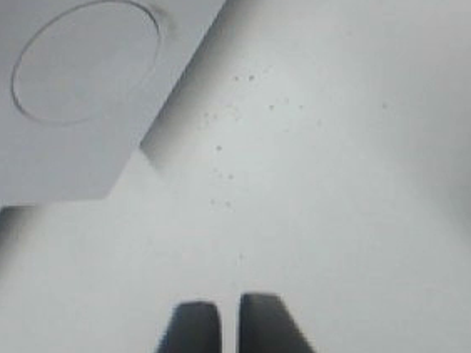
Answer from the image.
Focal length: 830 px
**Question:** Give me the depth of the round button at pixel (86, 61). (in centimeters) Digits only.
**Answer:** 17.7

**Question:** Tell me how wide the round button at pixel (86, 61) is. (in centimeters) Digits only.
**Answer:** 3.4

